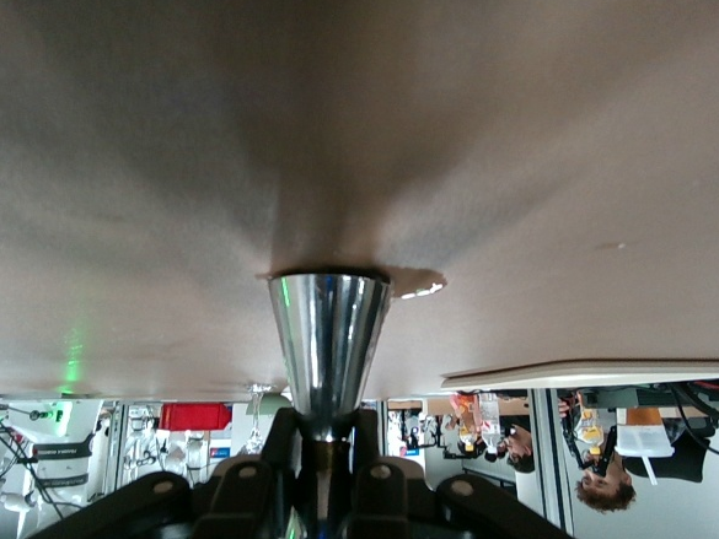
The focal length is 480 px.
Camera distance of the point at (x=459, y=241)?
About 4.8 in.
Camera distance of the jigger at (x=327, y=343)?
About 5.3 in.
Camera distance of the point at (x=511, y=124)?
About 2.8 in.
